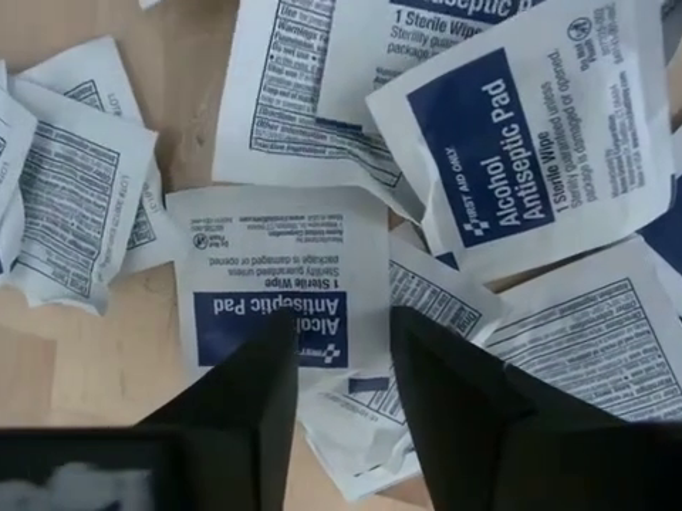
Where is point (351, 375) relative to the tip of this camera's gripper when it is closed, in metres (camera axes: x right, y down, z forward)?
(-0.001, 0.011, 0.001)

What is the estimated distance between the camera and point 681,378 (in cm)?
10.8

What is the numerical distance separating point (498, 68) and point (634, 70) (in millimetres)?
25

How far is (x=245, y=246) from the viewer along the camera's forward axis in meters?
0.104

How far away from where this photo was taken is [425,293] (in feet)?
0.340

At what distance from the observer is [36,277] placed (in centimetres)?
10.7

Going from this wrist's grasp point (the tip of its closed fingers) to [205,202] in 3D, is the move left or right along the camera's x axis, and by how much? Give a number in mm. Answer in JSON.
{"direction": "left", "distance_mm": 34}

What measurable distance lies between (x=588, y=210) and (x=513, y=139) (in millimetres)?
22

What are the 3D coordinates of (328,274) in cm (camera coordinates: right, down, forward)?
(-0.3, 0.4, 10.4)

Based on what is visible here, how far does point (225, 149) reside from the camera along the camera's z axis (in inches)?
3.91

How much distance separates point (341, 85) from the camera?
9.4 centimetres

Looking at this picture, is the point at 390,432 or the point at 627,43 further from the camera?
the point at 390,432

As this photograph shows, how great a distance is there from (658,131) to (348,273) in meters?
0.067

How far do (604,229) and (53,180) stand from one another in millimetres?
121

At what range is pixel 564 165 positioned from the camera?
94 millimetres

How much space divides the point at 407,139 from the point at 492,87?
0.019 metres

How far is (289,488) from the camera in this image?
0.126 meters

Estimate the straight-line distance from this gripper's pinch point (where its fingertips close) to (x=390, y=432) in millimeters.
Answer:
28

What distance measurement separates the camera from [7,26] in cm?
9.6

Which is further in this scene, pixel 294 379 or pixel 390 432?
pixel 390 432

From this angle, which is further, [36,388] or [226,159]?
[36,388]

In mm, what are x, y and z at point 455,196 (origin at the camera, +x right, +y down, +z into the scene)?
(23, -12, 97)

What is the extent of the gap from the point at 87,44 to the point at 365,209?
7.0cm

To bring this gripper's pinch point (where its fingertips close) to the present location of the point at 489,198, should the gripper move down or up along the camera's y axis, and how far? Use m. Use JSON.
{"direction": "up", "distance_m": 0.030}

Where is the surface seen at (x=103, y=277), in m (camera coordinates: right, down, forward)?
(-0.058, 0.005, 0.108)
